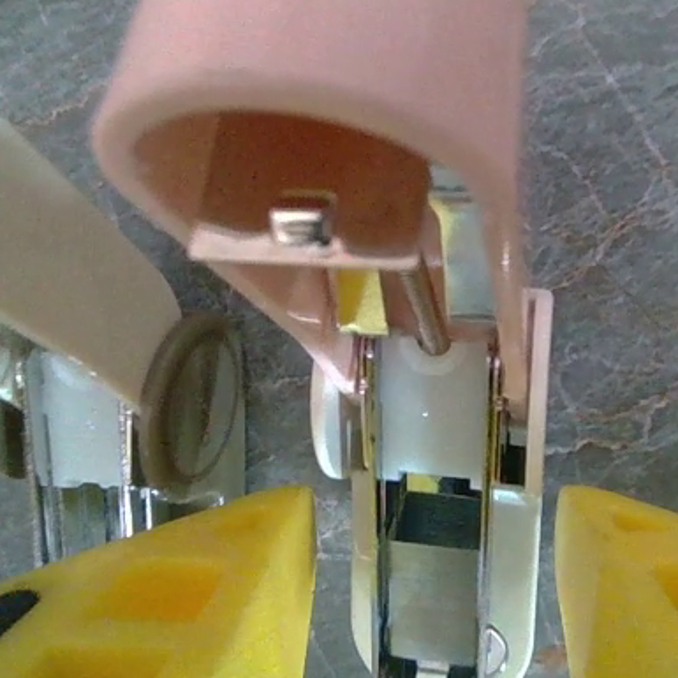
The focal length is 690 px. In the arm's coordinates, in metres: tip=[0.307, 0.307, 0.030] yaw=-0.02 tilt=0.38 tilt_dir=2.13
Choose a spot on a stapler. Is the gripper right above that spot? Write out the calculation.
Stapler: at (428, 427)
Going straight down, the gripper lands at: (437, 519)
Error right in the picture ≈ 0.000 m
Error up in the picture ≈ 0.016 m
Picture right, in the arm's axes = (cos(yaw), sin(yaw)) = (cos(-0.02), sin(-0.02)) = (1.000, -0.020)
Picture up, in the arm's axes = (-sin(yaw), cos(yaw)) = (0.020, 1.000)
Move = error right × picture right + error up × picture up = 0.000 × (1.000, -0.020) + 0.016 × (0.020, 1.000) = (0.000, 0.016) m
Goal = tip + move = (0.307, 0.307) + (0.000, 0.016) = (0.307, 0.323) m
Length of the move = √(0.000² + 0.016²) = 0.016 m
Lined up (within 0.02 m)? 0.016 < 0.02, so yes
